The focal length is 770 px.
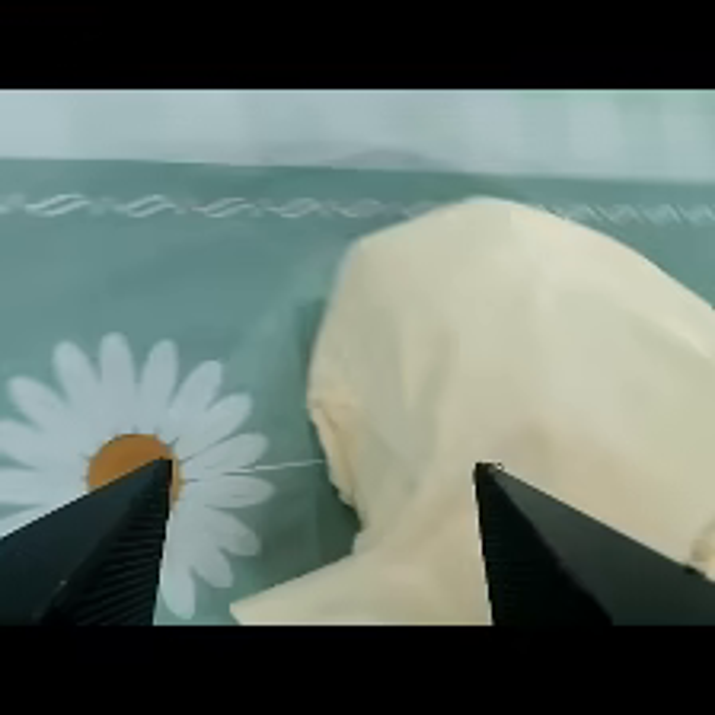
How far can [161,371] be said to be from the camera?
309 millimetres

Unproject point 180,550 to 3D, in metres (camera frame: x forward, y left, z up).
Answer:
(0.310, 0.062, -0.073)

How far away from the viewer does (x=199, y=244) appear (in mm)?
321

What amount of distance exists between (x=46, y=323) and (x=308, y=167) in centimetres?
13.6

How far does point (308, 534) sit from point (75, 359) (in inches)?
4.94

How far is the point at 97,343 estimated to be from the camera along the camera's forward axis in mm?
298

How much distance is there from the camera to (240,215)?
33.1 centimetres

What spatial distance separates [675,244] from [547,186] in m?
0.106

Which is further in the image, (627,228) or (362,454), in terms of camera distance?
(627,228)

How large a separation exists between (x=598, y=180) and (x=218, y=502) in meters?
0.283

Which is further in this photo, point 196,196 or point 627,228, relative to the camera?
point 627,228

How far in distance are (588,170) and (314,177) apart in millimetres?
176

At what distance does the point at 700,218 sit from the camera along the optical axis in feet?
1.568

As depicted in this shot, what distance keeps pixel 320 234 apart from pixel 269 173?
0.115 ft

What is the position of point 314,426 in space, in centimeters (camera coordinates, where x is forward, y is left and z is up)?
(34.3, 0.8, -2.5)

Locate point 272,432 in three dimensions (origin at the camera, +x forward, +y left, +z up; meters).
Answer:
(0.333, 0.026, -0.027)

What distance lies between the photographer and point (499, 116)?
40.3 cm

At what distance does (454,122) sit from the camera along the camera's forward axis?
0.389 metres

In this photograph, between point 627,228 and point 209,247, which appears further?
point 627,228

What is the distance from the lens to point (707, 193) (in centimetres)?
48.2

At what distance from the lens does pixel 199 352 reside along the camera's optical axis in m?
0.318
